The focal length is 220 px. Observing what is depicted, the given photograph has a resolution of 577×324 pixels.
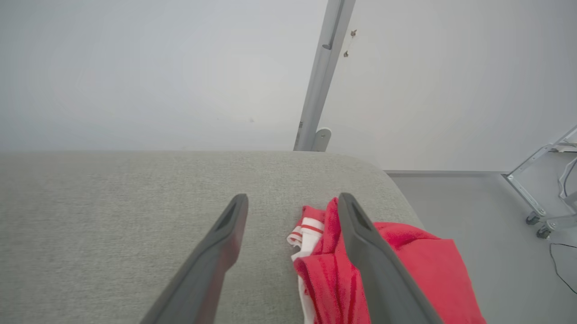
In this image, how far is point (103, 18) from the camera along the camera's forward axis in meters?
0.278

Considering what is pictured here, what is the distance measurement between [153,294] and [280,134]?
1.219 ft

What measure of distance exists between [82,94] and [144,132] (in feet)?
0.342

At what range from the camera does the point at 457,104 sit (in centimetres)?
61.8

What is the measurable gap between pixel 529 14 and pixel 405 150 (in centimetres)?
42.4

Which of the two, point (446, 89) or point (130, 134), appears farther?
point (446, 89)

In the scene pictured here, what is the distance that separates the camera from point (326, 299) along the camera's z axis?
165 millimetres

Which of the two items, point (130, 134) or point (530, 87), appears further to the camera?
point (530, 87)

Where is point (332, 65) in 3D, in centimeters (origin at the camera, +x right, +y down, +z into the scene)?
(9.3, -19.8, 45.8)

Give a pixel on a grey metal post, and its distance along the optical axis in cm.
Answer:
(320,76), 46.8 cm

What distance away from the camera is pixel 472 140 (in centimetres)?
74.9

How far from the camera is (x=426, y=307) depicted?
0.055 m

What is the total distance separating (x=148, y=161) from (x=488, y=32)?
28.40 inches

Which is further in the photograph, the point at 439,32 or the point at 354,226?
the point at 439,32

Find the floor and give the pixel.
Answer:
[473, 211]

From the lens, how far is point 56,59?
293mm

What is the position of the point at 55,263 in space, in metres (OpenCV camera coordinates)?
(-0.202, 0.089, 0.181)

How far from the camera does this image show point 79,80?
0.320 metres

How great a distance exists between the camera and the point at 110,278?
18.2 cm
